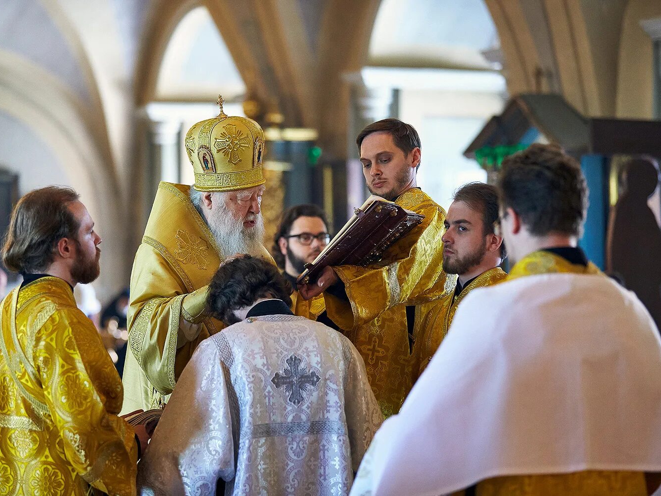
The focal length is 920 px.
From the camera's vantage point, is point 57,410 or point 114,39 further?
point 114,39

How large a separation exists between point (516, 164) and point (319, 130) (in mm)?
9375

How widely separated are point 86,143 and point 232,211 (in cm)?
1257

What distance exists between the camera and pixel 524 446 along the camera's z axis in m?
2.16

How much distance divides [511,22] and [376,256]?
5.15 m

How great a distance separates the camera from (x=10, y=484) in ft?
8.94

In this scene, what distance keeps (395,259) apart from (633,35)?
15.3ft

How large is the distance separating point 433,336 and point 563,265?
4.17 ft

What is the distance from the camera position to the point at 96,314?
11.0 metres

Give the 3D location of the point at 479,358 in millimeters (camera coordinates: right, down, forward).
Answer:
(349, 259, 2160)

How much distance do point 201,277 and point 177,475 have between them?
0.93m

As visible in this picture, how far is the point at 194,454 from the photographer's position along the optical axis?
2689 mm

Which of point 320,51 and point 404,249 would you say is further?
point 320,51

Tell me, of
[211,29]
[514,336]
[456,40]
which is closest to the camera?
[514,336]

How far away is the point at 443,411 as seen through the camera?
7.16ft

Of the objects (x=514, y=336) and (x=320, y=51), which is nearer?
(x=514, y=336)

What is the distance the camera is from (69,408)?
2.60 meters

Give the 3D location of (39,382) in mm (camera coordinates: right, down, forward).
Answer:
(-851, 394, 2682)

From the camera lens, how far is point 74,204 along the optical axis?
9.42 feet

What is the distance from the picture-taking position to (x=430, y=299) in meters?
3.45

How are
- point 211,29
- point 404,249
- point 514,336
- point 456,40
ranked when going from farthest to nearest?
point 211,29 > point 456,40 > point 404,249 > point 514,336

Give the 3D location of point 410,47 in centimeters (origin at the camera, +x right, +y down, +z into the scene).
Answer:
(90, -227, 1040)

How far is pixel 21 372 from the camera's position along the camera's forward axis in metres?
2.69
